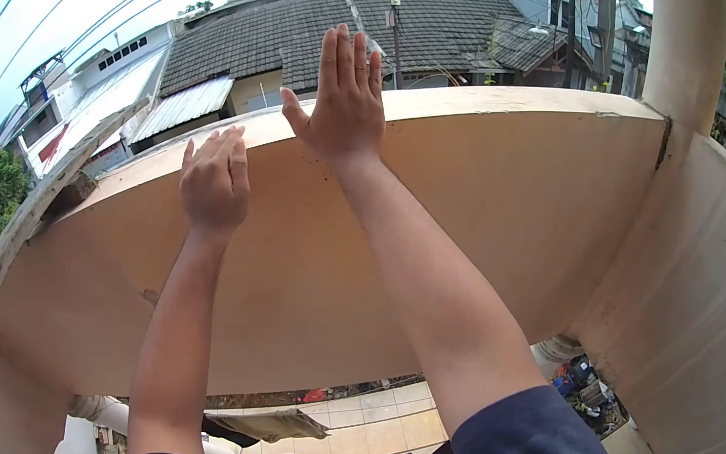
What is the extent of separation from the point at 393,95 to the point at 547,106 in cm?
26.3

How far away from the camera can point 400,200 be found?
291 mm

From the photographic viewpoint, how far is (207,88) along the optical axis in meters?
9.91

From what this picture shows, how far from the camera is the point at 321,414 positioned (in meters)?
3.21

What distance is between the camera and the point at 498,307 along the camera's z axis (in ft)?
0.70

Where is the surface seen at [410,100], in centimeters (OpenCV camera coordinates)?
(7.3, -19.8, 43.8)

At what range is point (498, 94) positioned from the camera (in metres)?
0.45

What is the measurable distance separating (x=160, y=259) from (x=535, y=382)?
614mm

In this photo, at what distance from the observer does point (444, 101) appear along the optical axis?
0.43 metres

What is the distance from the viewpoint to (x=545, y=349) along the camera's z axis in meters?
1.18

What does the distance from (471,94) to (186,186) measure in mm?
457

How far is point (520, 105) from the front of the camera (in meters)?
0.41

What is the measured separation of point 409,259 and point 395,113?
22.6 centimetres

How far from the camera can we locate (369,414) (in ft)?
9.96

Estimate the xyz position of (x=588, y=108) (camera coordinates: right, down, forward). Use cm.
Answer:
(40.5, -22.2, 40.4)

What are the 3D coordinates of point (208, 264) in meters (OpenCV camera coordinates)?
(-0.180, 0.042, 0.318)

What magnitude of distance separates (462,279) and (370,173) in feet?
0.49

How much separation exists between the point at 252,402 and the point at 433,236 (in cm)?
415.0
